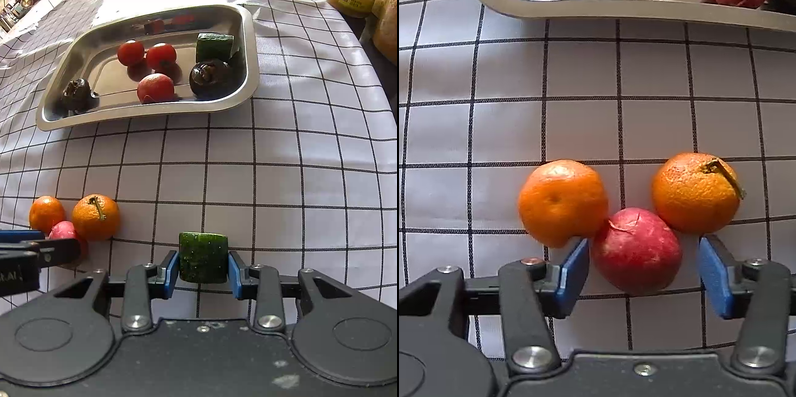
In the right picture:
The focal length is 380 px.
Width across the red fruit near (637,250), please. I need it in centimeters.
4.0
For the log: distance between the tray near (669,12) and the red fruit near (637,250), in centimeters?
11.8
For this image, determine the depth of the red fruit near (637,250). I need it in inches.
6.5
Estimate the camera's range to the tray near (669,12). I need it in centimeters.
18.5
